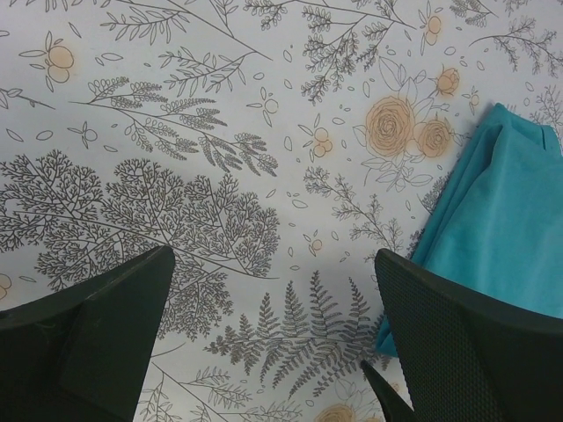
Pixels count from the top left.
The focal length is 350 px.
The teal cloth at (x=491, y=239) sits 18.7 centimeters from the gripper's fingertips.
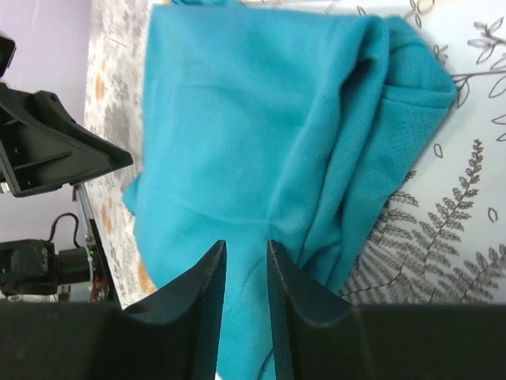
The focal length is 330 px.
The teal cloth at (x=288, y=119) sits 5.9 centimeters from the gripper's fingertips.
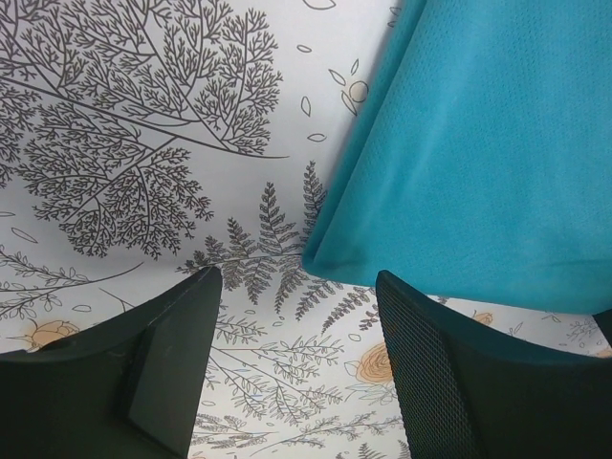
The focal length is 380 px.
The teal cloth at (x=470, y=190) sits 8.2 centimeters from the gripper's fingertips.
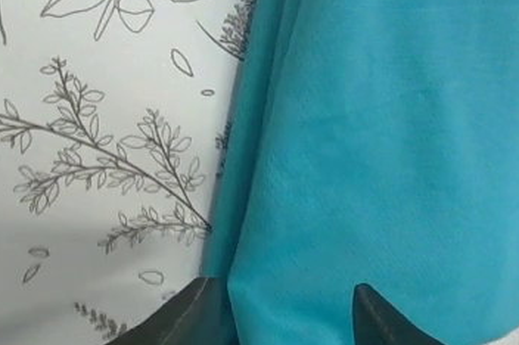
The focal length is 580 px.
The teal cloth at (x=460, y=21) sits 9.8 centimeters from the gripper's fingertips.
